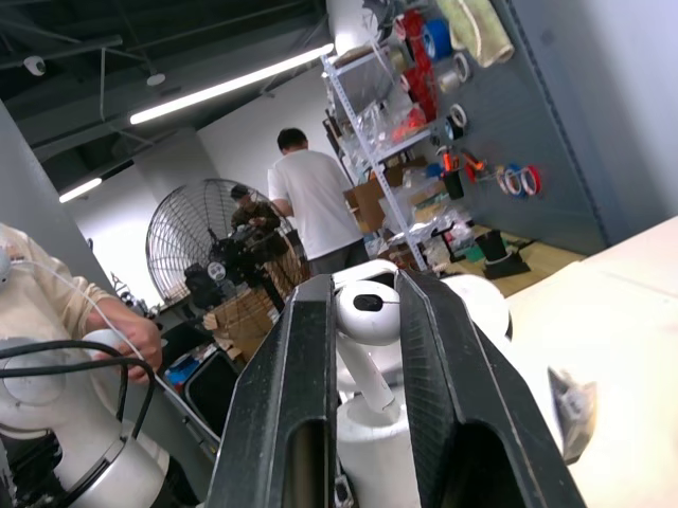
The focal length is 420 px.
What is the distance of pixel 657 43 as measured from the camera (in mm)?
853

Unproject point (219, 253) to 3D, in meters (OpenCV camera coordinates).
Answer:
(-0.306, 0.006, 1.101)

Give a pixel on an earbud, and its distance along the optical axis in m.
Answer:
(366, 316), 0.093 m

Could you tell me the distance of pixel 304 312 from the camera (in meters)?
0.074

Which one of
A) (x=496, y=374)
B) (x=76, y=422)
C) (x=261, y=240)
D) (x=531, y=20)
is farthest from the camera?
(x=261, y=240)

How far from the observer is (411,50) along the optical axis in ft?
4.237

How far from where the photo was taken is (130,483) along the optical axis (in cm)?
31.0

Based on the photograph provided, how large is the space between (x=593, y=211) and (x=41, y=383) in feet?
3.545

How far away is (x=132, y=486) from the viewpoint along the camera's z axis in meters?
0.310

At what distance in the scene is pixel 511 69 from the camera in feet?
3.147

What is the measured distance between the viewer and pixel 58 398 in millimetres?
289

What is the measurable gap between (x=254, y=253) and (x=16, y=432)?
88.0 centimetres

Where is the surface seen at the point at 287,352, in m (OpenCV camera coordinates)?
(-0.008, 0.016, 0.066)

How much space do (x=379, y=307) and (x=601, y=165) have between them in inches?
41.94

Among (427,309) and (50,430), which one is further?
(50,430)

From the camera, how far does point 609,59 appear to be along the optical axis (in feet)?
3.042

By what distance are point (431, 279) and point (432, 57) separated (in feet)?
4.021

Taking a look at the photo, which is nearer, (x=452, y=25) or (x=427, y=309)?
(x=427, y=309)
